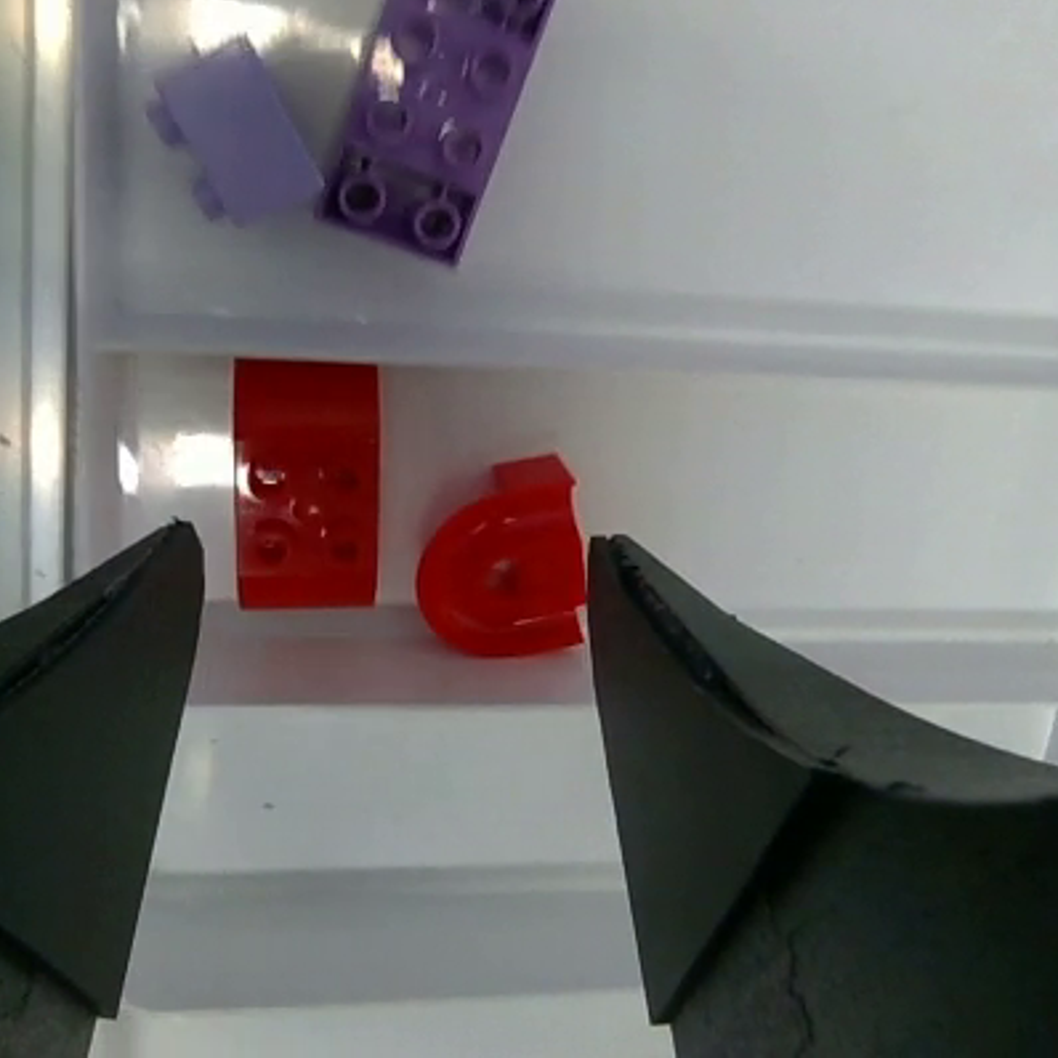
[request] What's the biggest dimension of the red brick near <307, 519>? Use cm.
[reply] Best guess, 5.6cm.
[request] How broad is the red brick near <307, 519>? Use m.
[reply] Maybe 0.031m.
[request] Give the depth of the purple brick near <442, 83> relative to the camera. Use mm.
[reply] The depth is 204mm.
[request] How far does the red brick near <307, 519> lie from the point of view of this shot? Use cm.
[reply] Close to 22.9cm.
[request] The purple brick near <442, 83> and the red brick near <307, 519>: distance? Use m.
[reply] Around 0.096m, point to point.
